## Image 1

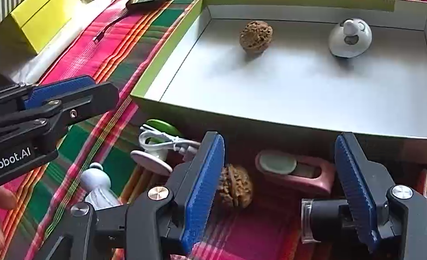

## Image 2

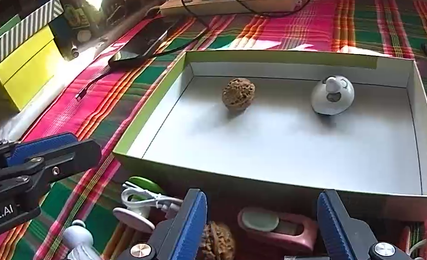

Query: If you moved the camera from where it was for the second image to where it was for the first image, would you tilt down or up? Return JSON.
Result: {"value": "down"}
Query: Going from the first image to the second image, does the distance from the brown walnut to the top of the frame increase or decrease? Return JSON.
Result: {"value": "increase"}
